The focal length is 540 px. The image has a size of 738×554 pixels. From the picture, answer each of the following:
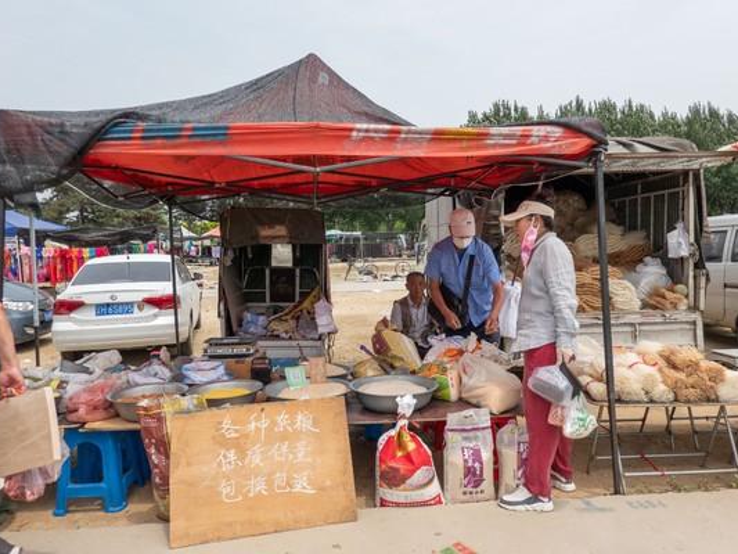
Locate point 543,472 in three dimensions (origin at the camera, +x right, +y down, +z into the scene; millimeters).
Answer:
(1046, 1175, 3239)

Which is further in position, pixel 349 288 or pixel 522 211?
pixel 349 288

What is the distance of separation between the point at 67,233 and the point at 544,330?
15507mm

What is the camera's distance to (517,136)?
334cm

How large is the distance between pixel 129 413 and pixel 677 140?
21.2ft

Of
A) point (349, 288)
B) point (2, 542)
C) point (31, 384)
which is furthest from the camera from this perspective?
point (349, 288)

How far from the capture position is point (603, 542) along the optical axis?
2.94m

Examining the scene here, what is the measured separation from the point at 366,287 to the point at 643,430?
15857mm

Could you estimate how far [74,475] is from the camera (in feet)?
11.9

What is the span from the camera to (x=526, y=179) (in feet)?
16.1

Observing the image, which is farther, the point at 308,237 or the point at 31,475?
the point at 308,237

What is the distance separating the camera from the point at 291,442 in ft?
10.4

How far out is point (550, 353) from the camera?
3153 millimetres

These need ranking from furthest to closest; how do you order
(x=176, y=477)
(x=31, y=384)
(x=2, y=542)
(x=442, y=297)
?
(x=442, y=297)
(x=31, y=384)
(x=176, y=477)
(x=2, y=542)

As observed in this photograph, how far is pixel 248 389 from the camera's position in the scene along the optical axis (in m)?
3.68

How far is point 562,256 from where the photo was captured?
9.98ft

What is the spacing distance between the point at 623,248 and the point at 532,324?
15.0 ft

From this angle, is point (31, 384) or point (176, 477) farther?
point (31, 384)

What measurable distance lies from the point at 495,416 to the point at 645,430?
2.15 metres

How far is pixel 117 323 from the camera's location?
699cm

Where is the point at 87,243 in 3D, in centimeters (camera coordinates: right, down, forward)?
(-918, -111, 1738)

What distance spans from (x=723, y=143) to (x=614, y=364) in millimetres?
22350

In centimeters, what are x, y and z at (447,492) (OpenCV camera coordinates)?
(49, 134, 336)
